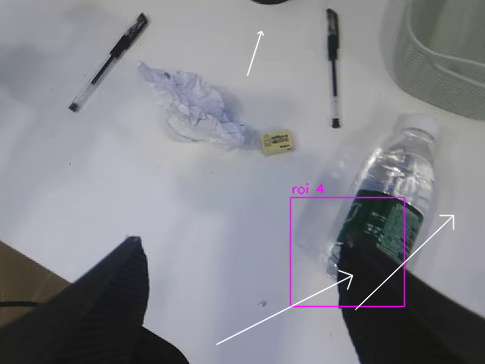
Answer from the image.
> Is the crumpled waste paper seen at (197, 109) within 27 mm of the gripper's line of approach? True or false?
false
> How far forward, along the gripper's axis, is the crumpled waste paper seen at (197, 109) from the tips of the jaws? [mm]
256 mm
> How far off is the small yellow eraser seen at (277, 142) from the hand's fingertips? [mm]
280 mm
